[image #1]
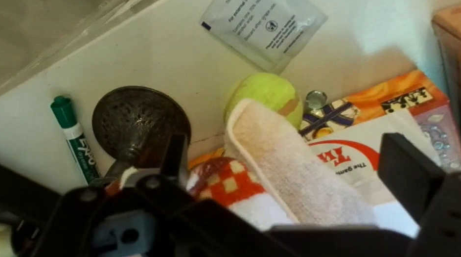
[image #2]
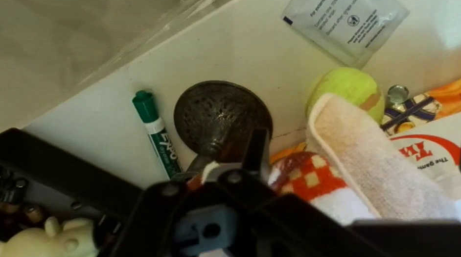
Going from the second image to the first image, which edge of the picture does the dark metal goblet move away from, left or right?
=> Right.
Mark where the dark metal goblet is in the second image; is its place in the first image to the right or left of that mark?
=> Left.
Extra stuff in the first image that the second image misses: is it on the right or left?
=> Right.
